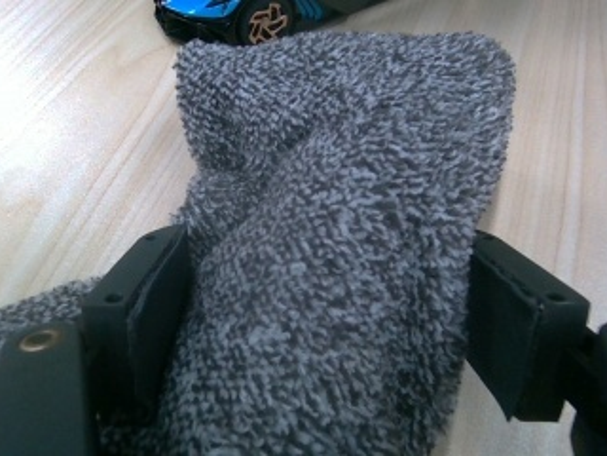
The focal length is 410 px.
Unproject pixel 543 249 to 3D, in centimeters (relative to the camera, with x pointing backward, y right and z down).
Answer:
(-12.7, 7.1, 0.7)

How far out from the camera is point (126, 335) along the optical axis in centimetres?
6.2

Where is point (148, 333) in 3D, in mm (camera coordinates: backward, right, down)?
(-68, -26, 18)

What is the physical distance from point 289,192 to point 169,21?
11.6cm

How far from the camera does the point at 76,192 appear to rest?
0.436 ft

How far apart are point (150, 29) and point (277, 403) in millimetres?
167

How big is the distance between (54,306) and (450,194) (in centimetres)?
8.1

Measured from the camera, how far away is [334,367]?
0.065 m

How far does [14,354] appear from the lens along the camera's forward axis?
5.7 cm

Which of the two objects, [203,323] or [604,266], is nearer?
[203,323]

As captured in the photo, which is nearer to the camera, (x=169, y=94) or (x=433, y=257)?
(x=433, y=257)

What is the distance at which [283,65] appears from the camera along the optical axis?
0.315ft

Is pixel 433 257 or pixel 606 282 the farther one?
pixel 606 282

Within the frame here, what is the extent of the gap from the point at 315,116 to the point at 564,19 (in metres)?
0.148

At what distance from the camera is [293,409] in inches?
2.43

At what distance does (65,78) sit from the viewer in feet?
0.515

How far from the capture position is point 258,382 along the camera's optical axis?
0.209 ft
